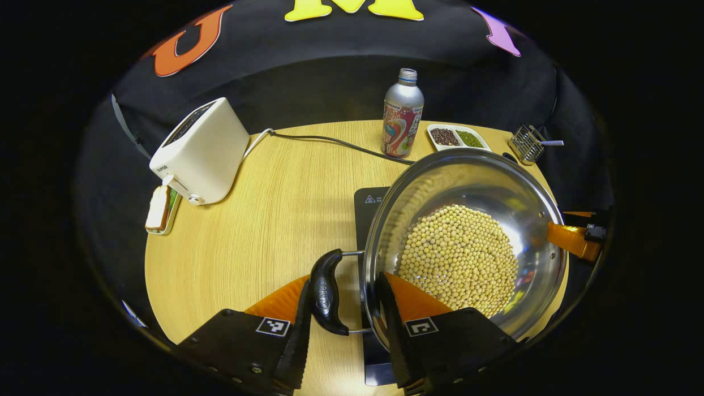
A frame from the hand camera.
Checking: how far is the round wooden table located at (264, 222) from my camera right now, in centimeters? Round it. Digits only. 26
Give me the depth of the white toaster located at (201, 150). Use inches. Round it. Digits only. 8
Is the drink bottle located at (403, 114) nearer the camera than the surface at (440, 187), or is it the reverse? surface at (440, 187)
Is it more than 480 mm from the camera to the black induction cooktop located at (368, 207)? No
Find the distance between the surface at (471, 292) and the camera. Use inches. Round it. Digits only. 5
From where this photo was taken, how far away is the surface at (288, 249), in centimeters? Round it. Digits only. 23
